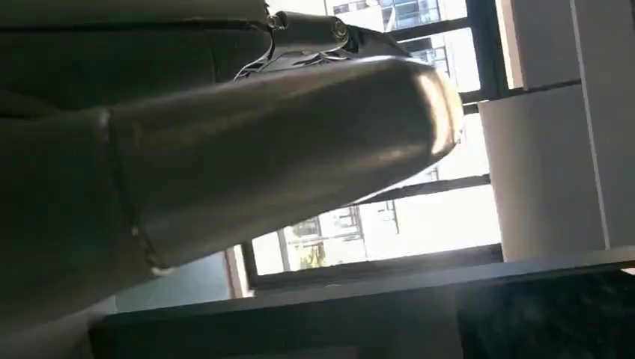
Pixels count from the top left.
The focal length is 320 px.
<question>So how far away from us is pixel (212, 311) in this picture?
(a) 0.22 metres
(b) 0.36 metres</question>
<answer>b</answer>
<question>How far is pixel (555, 330) to pixel (580, 170)?
(a) 2.75 metres
(b) 1.69 metres</question>
<answer>b</answer>
<question>Checking: how far is pixel (580, 170) from my camera right now?
(a) 3.23 metres
(b) 6.51 metres
(c) 13.12 metres
(d) 1.60 metres</question>
<answer>d</answer>
<question>I'm wondering how far pixel (553, 167) is from pixel (538, 158).
(a) 0.16 metres
(b) 0.09 metres
(c) 0.05 metres
(d) 0.03 metres</question>
<answer>b</answer>
<question>Camera distance of pixel (505, 178)?
(a) 2.43 metres
(b) 1.14 metres
(c) 1.67 metres
(d) 3.54 metres</question>
<answer>c</answer>
<question>closer one? pixel (555, 330) / pixel (553, 167)
(a) pixel (553, 167)
(b) pixel (555, 330)</question>
<answer>b</answer>
<question>distance camera pixel (525, 118)
(a) 1.06 metres
(b) 1.64 metres</question>
<answer>b</answer>
